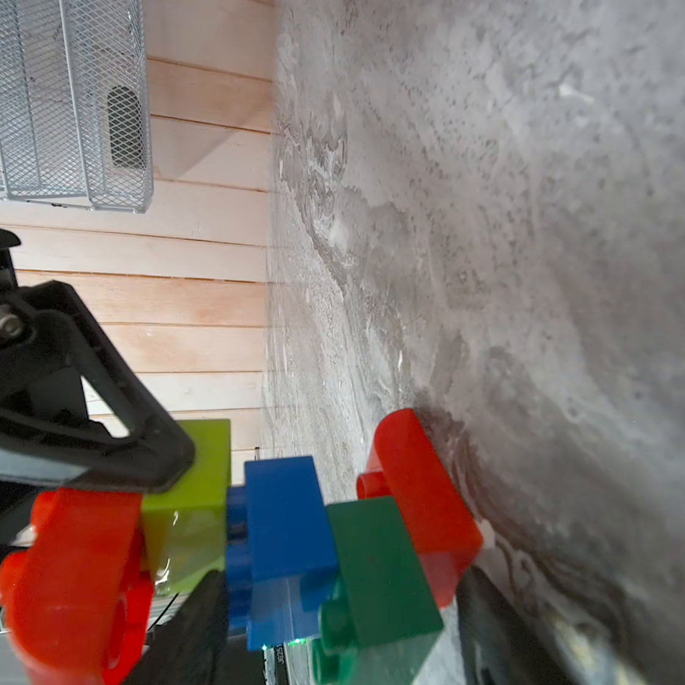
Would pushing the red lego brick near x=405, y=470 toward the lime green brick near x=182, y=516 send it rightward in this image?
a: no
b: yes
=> a
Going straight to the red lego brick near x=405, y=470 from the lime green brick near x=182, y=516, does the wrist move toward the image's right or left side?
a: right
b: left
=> a
